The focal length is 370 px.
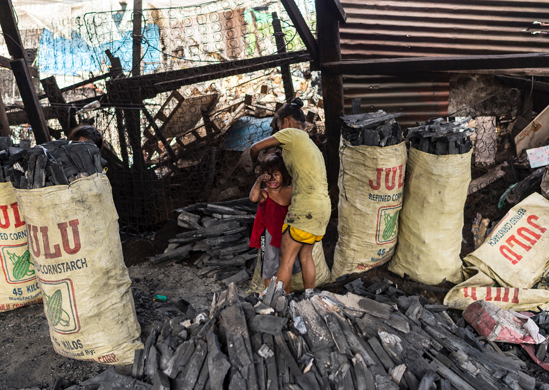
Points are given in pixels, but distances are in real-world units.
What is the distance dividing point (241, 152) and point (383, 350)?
3407mm

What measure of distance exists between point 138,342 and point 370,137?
112 inches

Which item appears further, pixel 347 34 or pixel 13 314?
pixel 347 34

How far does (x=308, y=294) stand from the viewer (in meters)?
3.02

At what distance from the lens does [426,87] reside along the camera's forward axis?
18.6 feet

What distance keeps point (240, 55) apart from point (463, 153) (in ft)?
10.3

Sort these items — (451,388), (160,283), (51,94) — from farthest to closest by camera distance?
(51,94)
(160,283)
(451,388)

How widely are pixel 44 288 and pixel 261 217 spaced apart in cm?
199

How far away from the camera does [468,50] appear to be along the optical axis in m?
5.80

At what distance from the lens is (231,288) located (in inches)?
108

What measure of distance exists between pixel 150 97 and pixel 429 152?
3.65m

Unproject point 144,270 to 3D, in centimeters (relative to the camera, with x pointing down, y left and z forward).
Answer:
(96, 167, 480)

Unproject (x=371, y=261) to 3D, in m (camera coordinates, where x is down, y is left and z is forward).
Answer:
(0.74, -1.07, 4.13)

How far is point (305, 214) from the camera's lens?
354 cm

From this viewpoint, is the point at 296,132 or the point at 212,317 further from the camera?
the point at 296,132

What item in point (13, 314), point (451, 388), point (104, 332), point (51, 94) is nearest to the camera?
point (451, 388)

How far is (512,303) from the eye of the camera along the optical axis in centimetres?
380

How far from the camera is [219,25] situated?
4977 millimetres

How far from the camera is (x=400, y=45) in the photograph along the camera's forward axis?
5.73m

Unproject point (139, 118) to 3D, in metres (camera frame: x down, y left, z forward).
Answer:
(-1.04, 1.84, 5.10)

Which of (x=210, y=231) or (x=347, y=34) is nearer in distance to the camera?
(x=210, y=231)

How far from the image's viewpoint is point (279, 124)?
3691 mm

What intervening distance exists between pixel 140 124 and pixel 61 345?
9.89 ft
